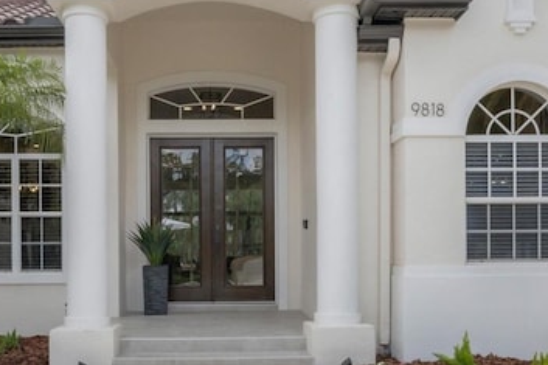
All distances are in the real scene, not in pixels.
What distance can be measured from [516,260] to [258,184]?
158 inches

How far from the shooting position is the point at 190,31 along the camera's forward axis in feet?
35.8

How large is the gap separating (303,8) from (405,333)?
12.9 feet

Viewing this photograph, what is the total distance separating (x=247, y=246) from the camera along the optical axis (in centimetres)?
1126

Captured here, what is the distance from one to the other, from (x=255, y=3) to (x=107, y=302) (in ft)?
13.3

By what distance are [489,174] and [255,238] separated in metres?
3.89

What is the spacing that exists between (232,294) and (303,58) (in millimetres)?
3718

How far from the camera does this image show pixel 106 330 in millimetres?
8009

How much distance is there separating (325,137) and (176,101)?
140 inches

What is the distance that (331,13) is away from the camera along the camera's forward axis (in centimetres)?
830

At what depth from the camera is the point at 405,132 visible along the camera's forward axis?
27.6 ft

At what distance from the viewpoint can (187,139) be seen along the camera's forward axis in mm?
11097

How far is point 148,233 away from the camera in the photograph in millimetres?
10335

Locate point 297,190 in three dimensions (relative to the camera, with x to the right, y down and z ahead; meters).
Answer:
(0.35, 0.11, 11.11)

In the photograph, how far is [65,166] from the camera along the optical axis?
26.6 feet

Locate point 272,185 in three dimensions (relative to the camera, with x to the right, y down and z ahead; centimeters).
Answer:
(-3, 4, 1119)

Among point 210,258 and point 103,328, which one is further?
point 210,258

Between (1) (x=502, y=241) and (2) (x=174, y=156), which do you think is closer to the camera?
(1) (x=502, y=241)

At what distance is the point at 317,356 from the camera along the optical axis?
26.9ft

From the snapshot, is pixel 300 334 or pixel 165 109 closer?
pixel 300 334

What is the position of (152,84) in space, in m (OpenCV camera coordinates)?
(-1.84, -1.48, 10.89)
